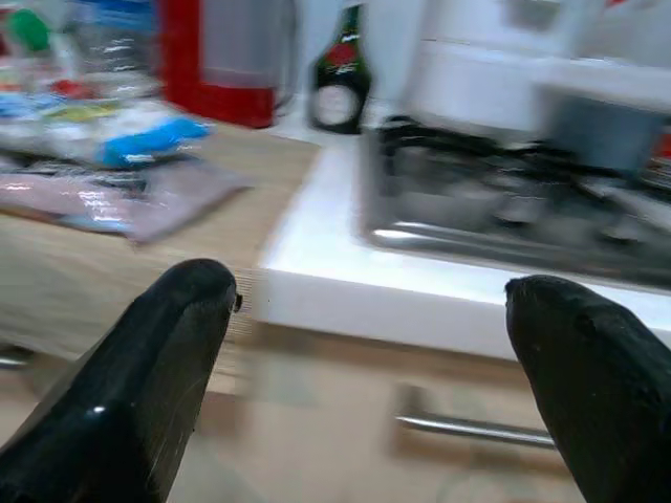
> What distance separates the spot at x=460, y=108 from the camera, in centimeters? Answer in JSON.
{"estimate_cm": 48.2}
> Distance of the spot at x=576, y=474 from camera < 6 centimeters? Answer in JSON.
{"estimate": false}
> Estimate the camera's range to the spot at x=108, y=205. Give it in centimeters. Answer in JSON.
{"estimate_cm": 22.1}
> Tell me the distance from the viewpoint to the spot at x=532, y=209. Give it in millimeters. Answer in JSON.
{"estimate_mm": 315}
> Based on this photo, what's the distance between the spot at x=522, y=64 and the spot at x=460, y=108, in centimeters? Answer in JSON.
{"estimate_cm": 7.5}
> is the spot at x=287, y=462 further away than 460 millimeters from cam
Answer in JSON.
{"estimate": false}
